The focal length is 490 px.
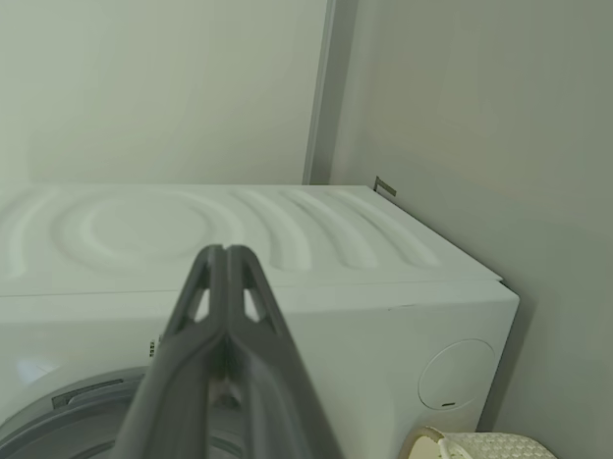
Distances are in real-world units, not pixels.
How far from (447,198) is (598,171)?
0.234 m

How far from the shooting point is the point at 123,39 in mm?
875

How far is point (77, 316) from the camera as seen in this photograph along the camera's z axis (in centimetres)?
44.7

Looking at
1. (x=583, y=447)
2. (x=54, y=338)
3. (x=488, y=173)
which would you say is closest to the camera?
(x=54, y=338)

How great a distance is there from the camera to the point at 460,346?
0.575m

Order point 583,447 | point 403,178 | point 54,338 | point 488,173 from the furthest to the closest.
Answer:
point 403,178 → point 488,173 → point 583,447 → point 54,338

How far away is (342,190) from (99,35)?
0.534 meters

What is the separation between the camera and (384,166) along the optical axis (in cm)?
92.4

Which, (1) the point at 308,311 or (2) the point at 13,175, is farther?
(2) the point at 13,175

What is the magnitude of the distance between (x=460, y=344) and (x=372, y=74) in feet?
1.966

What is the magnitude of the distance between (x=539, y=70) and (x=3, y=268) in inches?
25.86

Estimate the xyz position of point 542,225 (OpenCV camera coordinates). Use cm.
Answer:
(25.6, -0.4, 59.2)

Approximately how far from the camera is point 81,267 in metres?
0.523

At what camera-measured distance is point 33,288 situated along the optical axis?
476mm

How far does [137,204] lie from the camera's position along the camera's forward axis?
70.0 cm

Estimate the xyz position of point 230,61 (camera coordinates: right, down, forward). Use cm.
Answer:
(-15.3, -33.3, 95.3)

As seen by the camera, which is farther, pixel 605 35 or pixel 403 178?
pixel 403 178

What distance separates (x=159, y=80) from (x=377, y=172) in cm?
45.5

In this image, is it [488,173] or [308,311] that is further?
[488,173]

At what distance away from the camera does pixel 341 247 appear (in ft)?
2.098

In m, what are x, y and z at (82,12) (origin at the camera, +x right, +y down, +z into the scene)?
(-0.411, -0.404, 0.837)

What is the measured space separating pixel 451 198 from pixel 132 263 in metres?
0.461

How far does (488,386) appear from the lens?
60.6 cm
